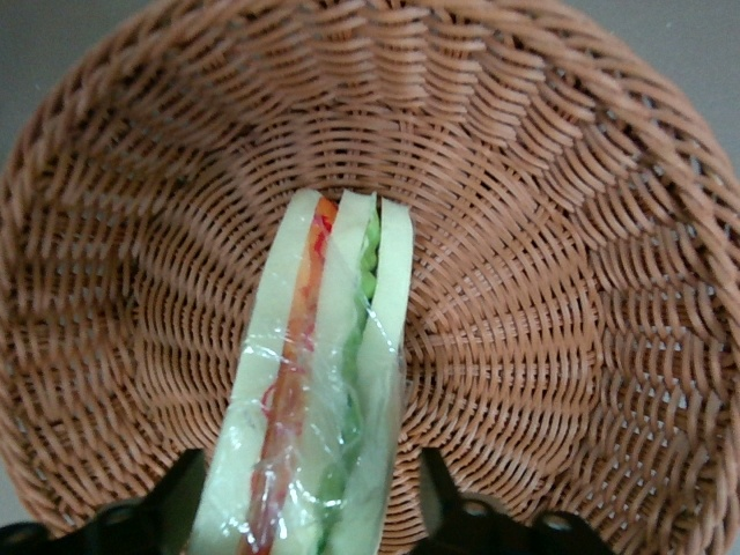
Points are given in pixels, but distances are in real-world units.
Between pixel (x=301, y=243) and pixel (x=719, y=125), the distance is 17.2cm.
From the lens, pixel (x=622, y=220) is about 15.9cm away.
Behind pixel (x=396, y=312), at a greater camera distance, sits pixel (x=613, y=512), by 3.1cm.
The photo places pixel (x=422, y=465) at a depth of 13.7cm.
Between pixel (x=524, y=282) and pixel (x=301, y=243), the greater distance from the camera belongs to pixel (x=524, y=282).
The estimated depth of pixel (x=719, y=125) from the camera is 17.9cm.
